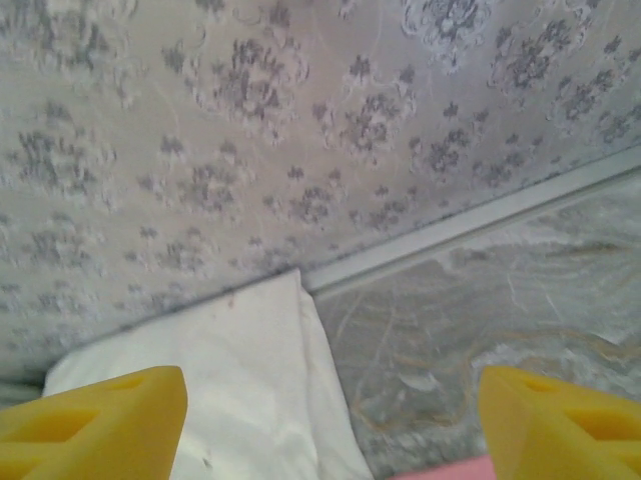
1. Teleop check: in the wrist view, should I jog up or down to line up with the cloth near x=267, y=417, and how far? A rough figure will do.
Go 0.20 metres down.
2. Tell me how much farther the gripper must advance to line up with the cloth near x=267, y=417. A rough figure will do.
0.16 metres from the fingertips.
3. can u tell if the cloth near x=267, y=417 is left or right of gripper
The answer is left.
